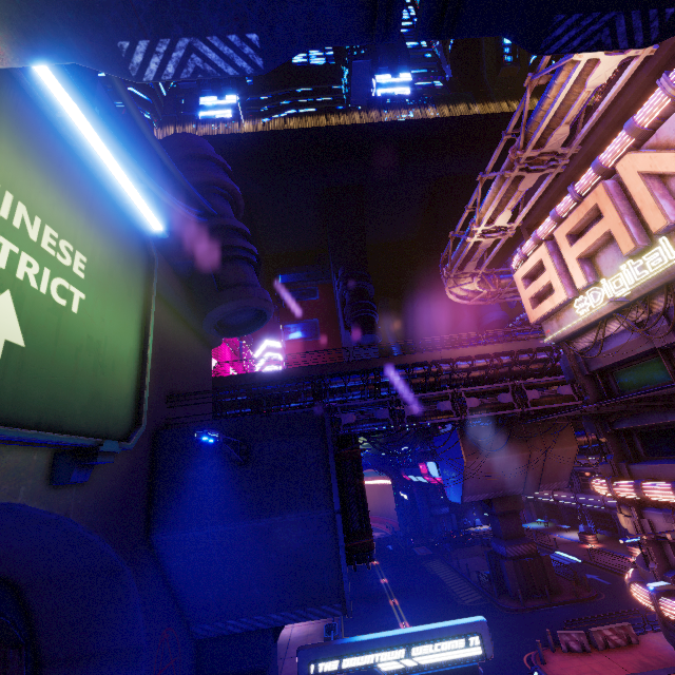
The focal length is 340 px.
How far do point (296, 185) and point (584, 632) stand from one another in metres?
75.1

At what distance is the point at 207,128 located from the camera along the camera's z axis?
76.2 metres

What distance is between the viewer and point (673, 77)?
1176 cm

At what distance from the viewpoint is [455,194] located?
2968 inches

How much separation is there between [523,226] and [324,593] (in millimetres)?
25157

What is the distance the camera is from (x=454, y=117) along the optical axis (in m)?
73.4

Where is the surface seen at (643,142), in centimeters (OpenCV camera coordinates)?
(1240, -787, 1366)

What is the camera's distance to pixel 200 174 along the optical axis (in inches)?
497

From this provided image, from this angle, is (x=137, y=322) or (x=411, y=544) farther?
(x=411, y=544)

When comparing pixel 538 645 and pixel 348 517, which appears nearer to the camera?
pixel 348 517

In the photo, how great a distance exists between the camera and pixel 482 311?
64.8 m

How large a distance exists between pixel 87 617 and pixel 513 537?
1275 inches

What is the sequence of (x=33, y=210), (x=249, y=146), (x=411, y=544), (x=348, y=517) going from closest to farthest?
(x=33, y=210)
(x=348, y=517)
(x=411, y=544)
(x=249, y=146)

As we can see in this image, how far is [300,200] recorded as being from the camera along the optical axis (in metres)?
75.1

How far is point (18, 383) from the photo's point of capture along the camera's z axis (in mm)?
4840

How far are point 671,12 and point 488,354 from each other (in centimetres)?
2490

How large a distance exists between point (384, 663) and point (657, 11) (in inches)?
534

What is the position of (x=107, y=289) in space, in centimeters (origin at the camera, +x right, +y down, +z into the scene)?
(-491, -102, 719)

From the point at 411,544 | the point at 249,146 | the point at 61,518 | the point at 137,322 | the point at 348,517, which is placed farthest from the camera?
the point at 249,146

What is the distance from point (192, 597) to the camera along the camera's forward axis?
990 centimetres

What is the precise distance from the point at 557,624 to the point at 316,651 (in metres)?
23.9

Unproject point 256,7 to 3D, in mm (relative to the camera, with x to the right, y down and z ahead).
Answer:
(-731, -2985, 3057)
